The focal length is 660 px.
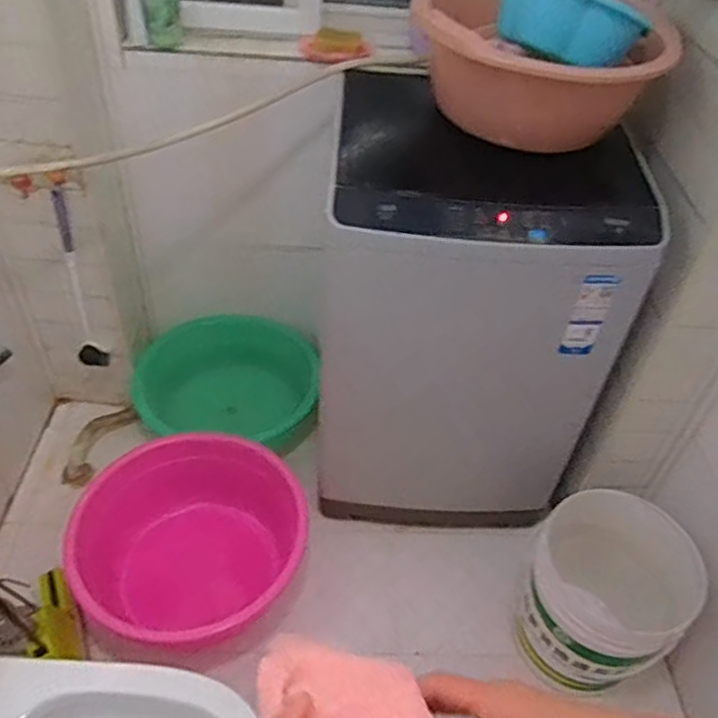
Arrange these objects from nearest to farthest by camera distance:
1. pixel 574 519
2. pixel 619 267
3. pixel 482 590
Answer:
pixel 619 267, pixel 574 519, pixel 482 590

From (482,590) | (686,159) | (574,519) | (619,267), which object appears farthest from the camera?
(482,590)

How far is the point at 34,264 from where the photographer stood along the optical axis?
154.4 cm

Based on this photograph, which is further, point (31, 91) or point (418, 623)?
point (418, 623)

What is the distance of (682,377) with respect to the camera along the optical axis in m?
1.235

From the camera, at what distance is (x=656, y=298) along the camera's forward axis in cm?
118.8

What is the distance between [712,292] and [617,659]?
67.7cm

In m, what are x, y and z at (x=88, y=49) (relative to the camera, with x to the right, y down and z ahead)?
(-0.575, -0.659, 1.397)

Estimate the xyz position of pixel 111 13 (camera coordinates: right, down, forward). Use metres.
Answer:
(-0.518, -0.721, 1.372)

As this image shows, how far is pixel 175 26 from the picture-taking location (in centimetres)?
142.3

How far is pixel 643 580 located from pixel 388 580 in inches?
21.21

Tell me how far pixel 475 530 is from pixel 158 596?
2.574ft

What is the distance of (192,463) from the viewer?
1535mm

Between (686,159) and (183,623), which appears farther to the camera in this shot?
(183,623)

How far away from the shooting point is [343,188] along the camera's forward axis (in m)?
1.069

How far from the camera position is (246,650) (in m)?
1.382

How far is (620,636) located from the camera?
1166 millimetres

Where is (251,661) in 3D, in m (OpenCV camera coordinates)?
(-0.222, 0.625, 1.356)

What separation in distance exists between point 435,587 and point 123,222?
3.900 ft

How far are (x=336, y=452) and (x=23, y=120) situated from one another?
3.046 feet

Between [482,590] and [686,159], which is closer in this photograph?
[686,159]

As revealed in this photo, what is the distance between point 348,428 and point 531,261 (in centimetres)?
54.6

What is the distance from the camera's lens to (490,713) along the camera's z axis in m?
0.388
